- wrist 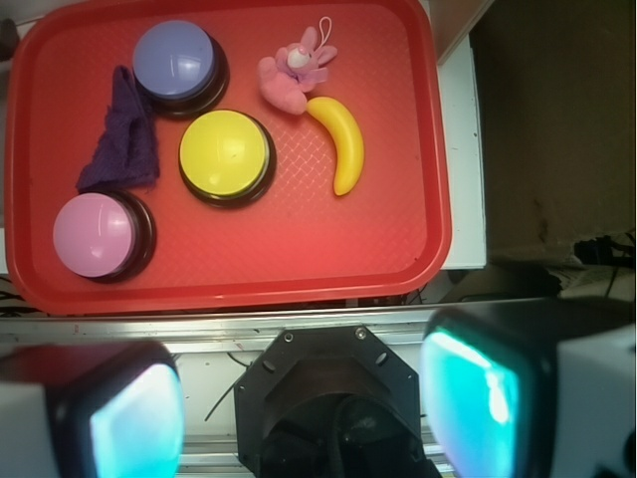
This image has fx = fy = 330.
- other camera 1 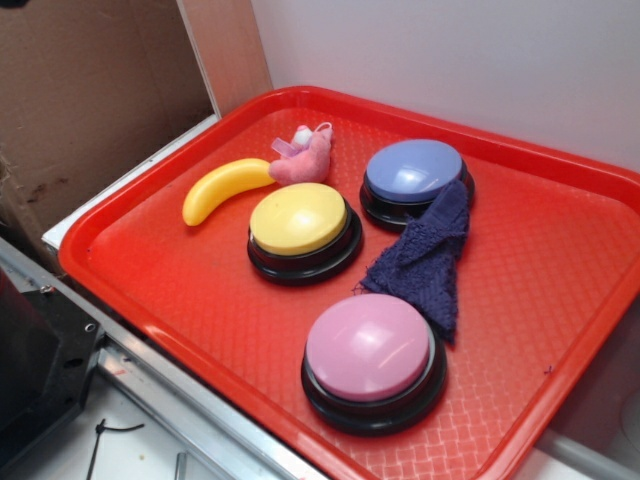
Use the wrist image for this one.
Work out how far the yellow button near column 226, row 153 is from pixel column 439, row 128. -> Approximately 20 cm.
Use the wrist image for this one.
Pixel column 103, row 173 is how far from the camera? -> Approximately 30 cm.
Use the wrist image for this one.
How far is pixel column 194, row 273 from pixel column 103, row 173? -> Approximately 13 cm.
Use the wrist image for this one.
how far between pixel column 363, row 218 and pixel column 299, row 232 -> Approximately 6 cm.
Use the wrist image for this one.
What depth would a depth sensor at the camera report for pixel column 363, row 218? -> Approximately 32 cm.
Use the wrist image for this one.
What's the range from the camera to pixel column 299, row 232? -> Approximately 31 cm.
